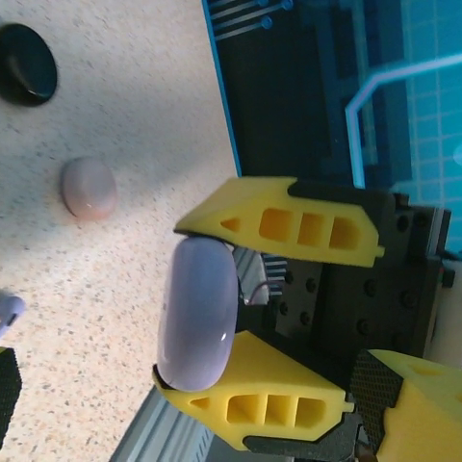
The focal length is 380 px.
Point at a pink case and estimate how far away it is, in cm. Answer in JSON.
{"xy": [88, 188], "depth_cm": 26.5}
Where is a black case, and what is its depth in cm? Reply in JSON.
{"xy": [19, 64], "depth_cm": 21.8}
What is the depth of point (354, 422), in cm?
12.8
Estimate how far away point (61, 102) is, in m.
0.277
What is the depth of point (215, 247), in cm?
11.2
